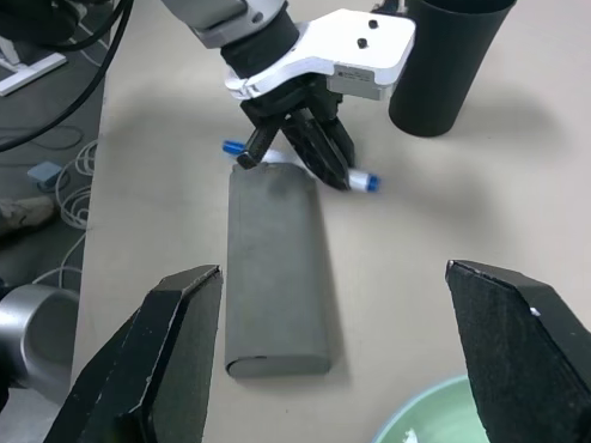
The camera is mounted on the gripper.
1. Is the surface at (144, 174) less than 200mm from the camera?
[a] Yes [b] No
[b]
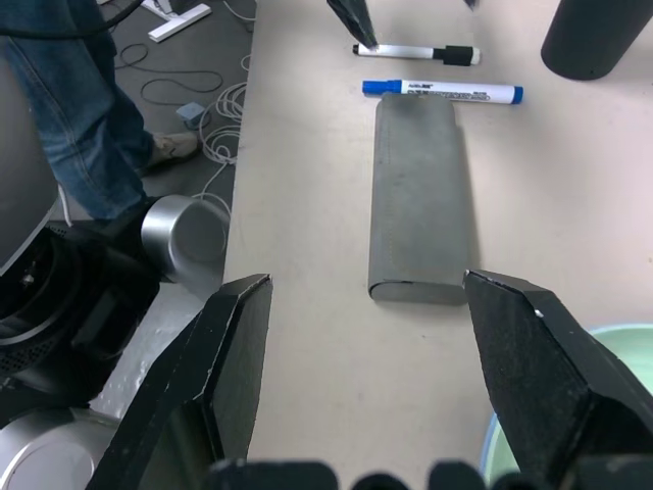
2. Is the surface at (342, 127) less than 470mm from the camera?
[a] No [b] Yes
[b]
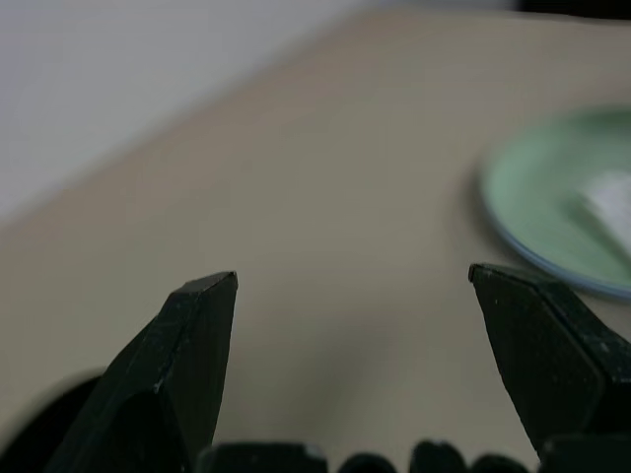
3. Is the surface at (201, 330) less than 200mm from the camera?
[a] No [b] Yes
[b]
